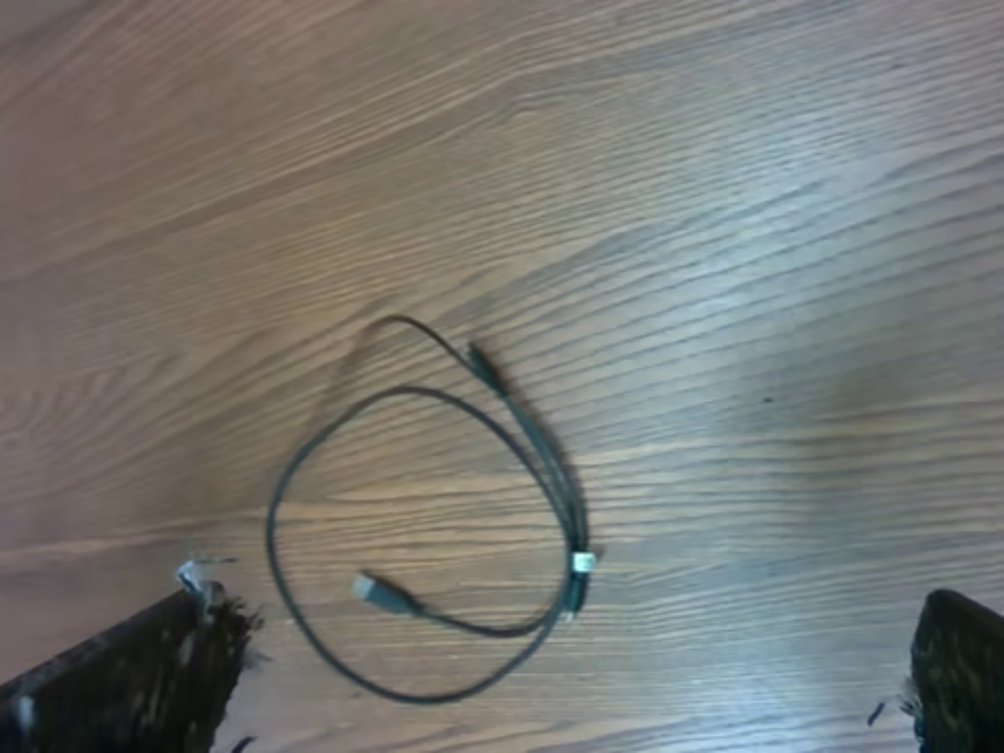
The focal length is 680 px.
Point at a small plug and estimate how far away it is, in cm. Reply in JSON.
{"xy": [377, 592], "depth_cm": 44.3}
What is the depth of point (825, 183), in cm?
34.5
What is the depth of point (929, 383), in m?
0.34
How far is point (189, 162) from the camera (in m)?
0.46
